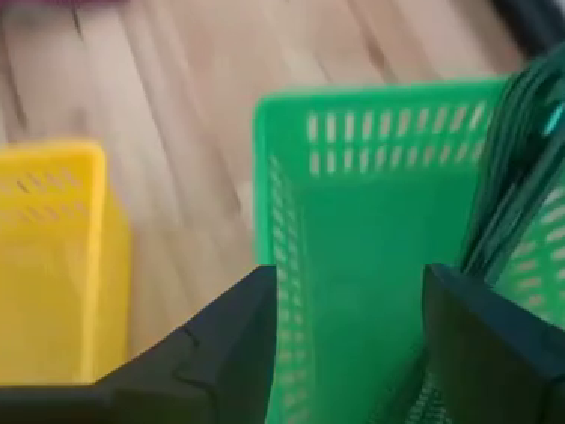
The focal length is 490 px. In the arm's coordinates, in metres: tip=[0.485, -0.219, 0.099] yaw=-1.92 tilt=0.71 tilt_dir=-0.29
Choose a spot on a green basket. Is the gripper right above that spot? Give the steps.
Green basket: pixel (356, 228)
Going straight down, the gripper lands at: (344, 327)
Error right in the image ≈ 0.006 m
Error up in the image ≈ 0.043 m
Image right, in the arm's axes = (cos(yaw), sin(yaw)) = (cos(-1.92), sin(-1.92)) = (-0.342, -0.940)
Image up, in the arm's axes = (-sin(yaw), cos(yaw)) = (0.940, -0.342)
Move = error right * image right + error up * image up = 0.006 * (-0.342, -0.940) + 0.043 * (0.940, -0.342) = (0.038, -0.020) m
Goal = tip + move = (0.485, -0.219) + (0.038, -0.020) = (0.523, -0.239) m
Length of the move = sqrt(0.038^2 + (-0.020)^2) = 0.043 m
Lined up (within 0.02 m)? 0.043 >= 0.02, so no
